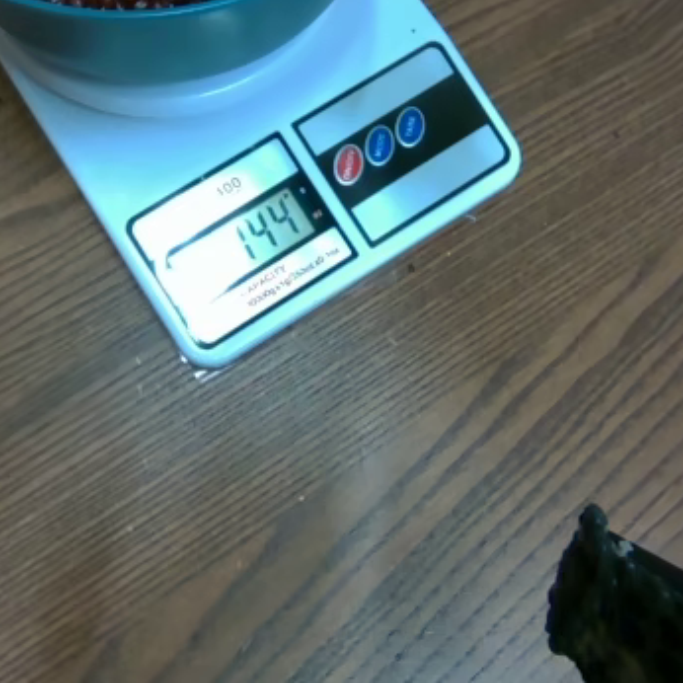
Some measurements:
1. quick check: the bowl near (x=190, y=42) left or right of the tool tip
Left for the bowl.
2. What lateral offset do the fingertips have to make up to be aligned with the scale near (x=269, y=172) (mm)?
Close to 2 millimeters to the right.
3. Tool frame: the bowl's up/down offset from the tool axis (mm)?
It's 66 millimeters up.
